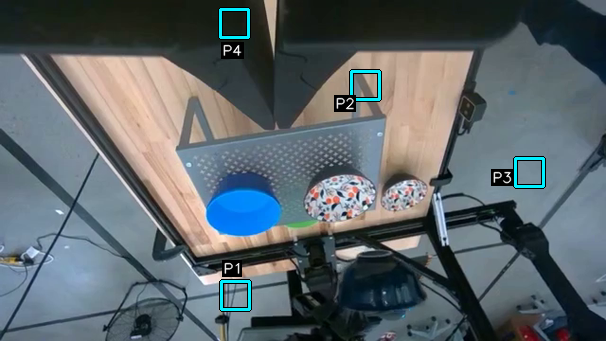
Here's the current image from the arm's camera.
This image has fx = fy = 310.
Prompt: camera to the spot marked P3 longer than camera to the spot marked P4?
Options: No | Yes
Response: Yes

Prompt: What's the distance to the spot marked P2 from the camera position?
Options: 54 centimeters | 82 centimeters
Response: 54 centimeters

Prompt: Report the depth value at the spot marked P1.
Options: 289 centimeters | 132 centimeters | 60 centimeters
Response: 289 centimeters

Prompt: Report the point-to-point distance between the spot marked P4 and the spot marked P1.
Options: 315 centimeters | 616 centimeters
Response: 315 centimeters

